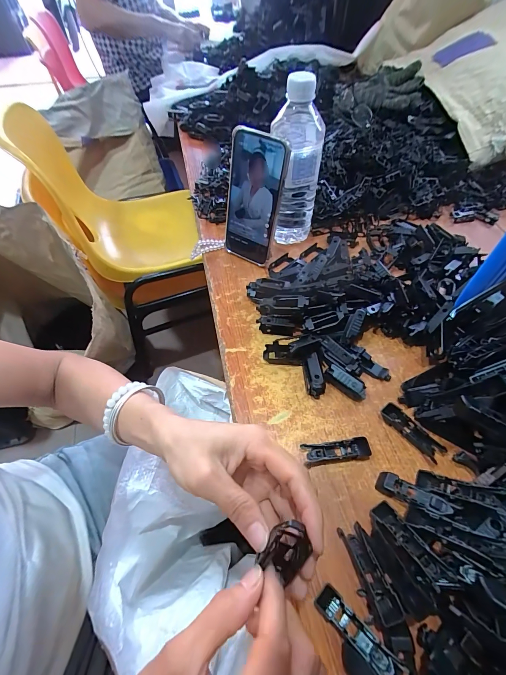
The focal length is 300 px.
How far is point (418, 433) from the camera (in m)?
0.310
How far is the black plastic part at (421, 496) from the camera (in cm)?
27.3
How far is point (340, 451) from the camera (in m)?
0.299
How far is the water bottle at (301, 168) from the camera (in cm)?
41.1
